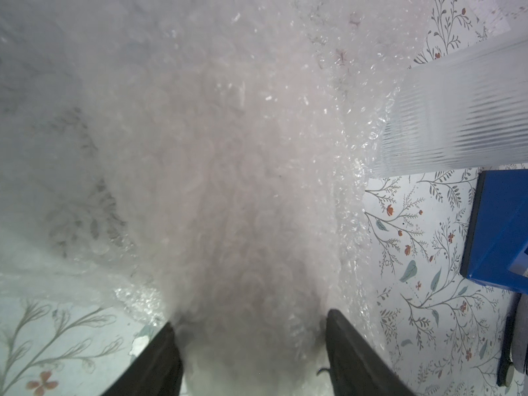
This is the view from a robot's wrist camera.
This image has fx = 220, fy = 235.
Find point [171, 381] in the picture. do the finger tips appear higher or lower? higher
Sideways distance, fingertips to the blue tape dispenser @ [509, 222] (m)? right: 0.319 m
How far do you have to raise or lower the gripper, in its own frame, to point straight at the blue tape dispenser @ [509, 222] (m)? down: 0.071 m
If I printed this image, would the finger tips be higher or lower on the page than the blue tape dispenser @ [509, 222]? lower
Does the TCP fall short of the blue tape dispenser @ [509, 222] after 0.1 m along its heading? yes
